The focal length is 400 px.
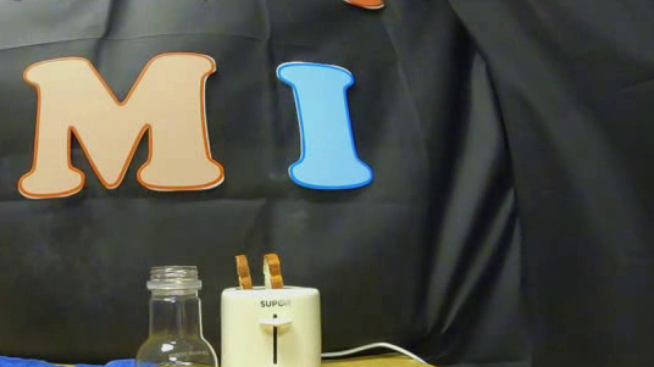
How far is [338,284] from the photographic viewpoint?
72.4 centimetres

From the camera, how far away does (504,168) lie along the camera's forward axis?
2.984 ft

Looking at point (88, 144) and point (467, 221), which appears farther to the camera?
point (467, 221)

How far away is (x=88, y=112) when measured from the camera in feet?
2.058

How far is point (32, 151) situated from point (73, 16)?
0.390 meters

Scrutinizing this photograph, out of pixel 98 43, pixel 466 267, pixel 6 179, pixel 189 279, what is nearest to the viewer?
pixel 189 279

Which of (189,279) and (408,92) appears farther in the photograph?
(408,92)

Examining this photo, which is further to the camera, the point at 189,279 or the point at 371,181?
the point at 371,181

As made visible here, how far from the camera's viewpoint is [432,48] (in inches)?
37.95

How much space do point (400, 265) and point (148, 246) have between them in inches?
19.61

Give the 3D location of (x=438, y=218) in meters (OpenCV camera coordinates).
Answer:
(0.250, 0.074, 0.840)

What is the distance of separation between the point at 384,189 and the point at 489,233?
29.4cm

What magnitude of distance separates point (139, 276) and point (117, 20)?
644mm

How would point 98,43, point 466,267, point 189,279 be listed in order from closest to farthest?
point 189,279, point 98,43, point 466,267

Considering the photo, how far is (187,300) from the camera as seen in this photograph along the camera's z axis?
9.89 inches

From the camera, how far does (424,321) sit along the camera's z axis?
78.2 cm

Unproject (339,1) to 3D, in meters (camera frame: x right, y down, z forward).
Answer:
(0.080, -0.544, 0.934)

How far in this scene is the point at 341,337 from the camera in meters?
0.712

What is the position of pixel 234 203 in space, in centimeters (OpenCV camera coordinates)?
(-16.6, 3.9, 69.0)

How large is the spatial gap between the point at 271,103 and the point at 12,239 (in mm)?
584

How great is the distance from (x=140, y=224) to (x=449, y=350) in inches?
28.83

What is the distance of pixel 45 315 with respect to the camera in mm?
522

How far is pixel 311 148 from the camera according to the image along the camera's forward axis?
0.770 meters
